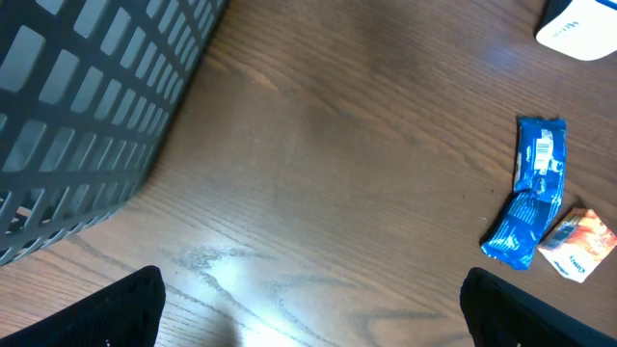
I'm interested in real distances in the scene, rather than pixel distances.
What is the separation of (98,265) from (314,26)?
1.206 ft

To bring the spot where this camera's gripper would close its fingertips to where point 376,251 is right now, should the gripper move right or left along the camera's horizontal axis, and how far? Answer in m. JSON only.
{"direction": "right", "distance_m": 0.080}

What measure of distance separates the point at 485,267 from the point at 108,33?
439 mm

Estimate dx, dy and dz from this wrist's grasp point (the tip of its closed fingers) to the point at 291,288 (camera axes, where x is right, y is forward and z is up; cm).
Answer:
(-2.1, 26.9, -9.9)

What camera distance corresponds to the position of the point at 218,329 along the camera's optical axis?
1.166ft

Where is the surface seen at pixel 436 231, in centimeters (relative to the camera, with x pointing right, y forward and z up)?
(15.4, 38.1, -7.0)

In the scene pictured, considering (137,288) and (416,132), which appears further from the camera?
(416,132)

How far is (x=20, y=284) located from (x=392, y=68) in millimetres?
485

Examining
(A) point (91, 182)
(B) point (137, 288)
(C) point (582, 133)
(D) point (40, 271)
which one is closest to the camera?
(B) point (137, 288)

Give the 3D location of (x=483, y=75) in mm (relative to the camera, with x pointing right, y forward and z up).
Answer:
(218, 391, 124)

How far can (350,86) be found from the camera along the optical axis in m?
0.374

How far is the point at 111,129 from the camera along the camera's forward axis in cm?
22.4

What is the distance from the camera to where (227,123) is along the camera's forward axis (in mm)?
359

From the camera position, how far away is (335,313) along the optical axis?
0.368 m

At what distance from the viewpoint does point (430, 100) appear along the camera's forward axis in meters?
0.383

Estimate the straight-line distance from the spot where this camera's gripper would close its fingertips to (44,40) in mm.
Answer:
153

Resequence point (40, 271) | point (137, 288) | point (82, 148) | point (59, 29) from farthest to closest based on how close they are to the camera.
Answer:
point (40, 271) → point (82, 148) → point (59, 29) → point (137, 288)

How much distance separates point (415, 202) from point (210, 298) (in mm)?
264

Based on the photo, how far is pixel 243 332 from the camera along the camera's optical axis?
0.358 m

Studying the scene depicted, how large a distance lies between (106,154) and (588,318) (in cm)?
57.2

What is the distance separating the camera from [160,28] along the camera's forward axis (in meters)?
0.229

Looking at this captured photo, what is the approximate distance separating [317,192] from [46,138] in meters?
0.256

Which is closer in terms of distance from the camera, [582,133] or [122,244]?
[122,244]

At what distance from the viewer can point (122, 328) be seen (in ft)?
0.266

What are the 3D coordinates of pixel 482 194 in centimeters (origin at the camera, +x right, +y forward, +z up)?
(21.5, 38.8, -2.5)

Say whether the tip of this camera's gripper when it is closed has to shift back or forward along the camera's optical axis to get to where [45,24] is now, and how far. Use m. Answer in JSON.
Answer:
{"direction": "forward", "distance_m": 0.038}

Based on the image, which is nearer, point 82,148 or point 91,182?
point 82,148
